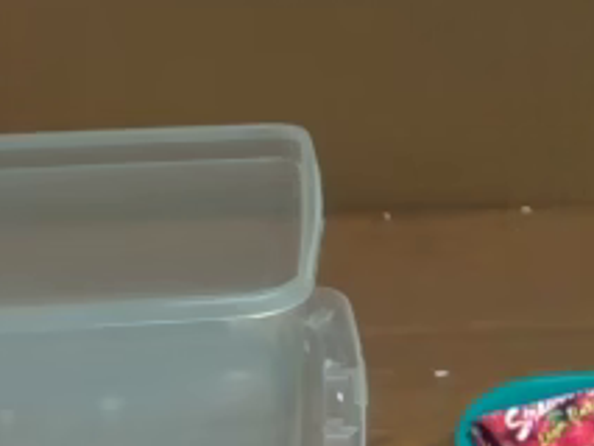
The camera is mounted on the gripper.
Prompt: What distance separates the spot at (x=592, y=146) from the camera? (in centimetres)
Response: 59.6 centimetres.

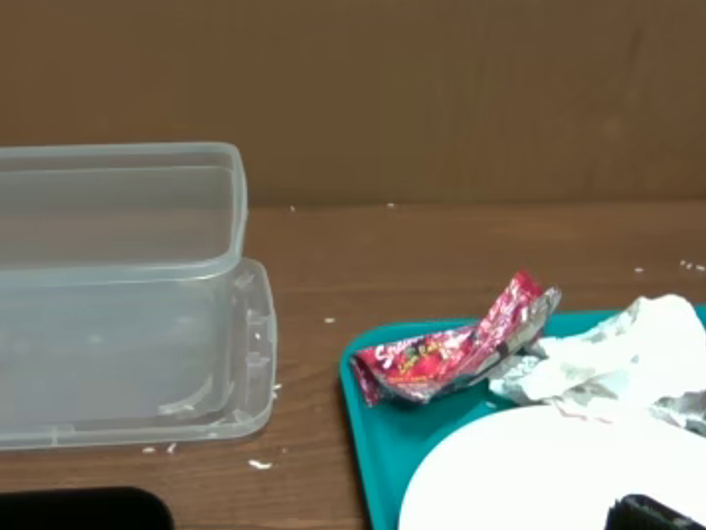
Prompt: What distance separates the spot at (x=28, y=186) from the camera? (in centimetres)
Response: 41.9 centimetres.

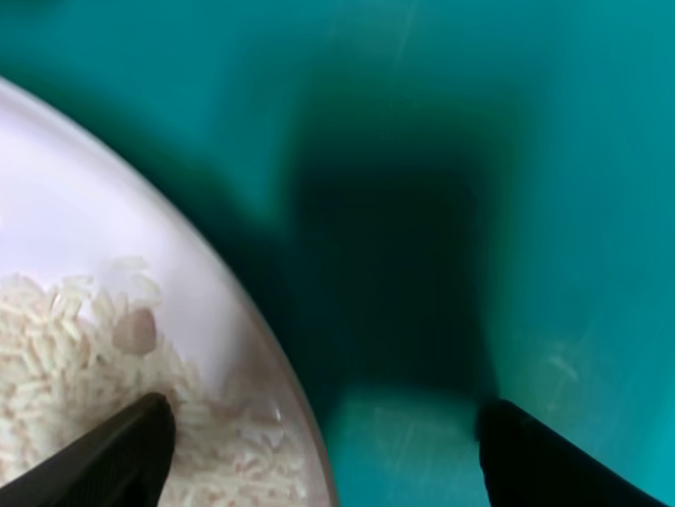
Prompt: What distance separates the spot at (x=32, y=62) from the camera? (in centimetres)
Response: 9.0 centimetres.

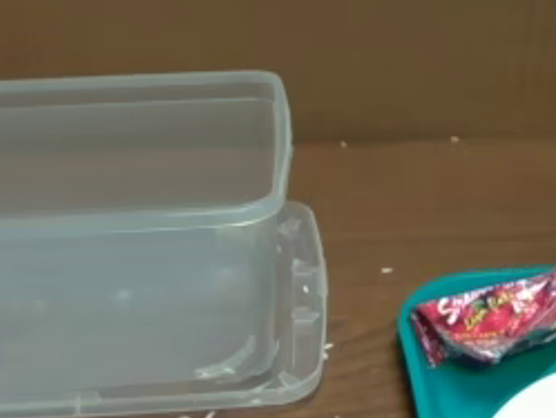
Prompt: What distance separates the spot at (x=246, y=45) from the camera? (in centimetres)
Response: 58.6 centimetres.

